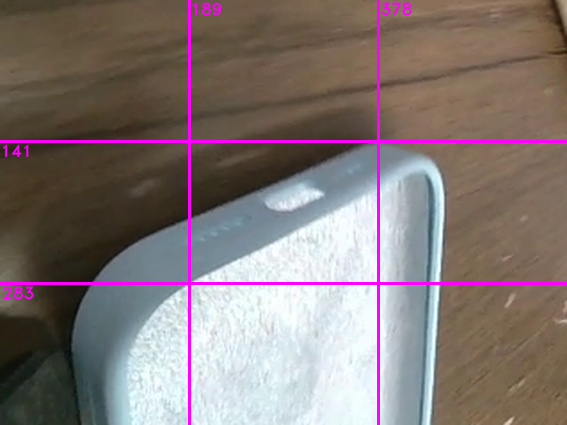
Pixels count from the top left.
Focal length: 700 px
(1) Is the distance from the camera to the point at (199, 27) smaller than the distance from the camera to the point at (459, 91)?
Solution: Yes.
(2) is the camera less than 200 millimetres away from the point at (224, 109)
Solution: Yes.
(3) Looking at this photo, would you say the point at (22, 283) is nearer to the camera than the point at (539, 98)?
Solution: Yes.
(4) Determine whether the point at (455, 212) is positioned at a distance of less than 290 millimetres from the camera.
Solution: Yes.
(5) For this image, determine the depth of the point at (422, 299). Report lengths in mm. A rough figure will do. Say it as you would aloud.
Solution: One hundred forty-seven millimetres.
